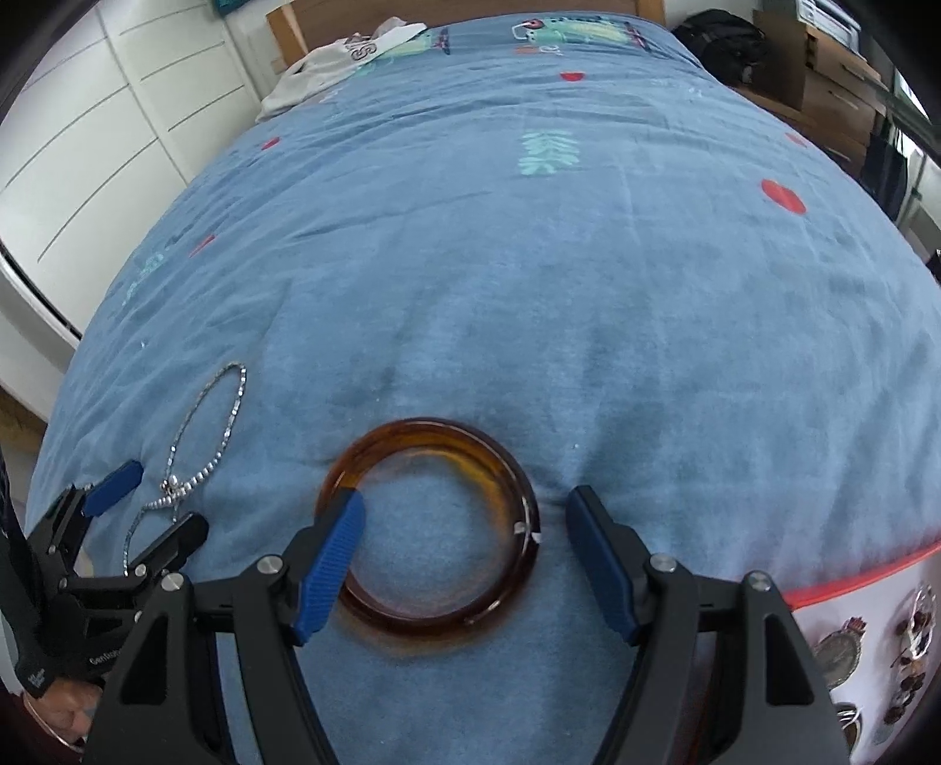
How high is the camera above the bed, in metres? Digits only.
0.114

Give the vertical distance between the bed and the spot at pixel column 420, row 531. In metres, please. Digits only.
0.000

